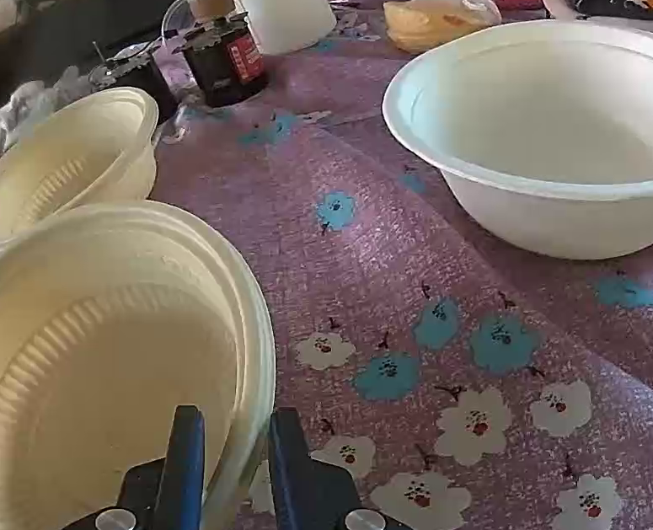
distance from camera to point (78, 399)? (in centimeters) 18 centimeters
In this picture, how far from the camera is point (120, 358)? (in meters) 0.18 meters
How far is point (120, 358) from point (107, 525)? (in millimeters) 118 millimeters
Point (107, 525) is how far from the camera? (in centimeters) 7 centimeters
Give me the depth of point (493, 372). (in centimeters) 16 centimeters
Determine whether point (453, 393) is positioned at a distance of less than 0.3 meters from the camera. yes
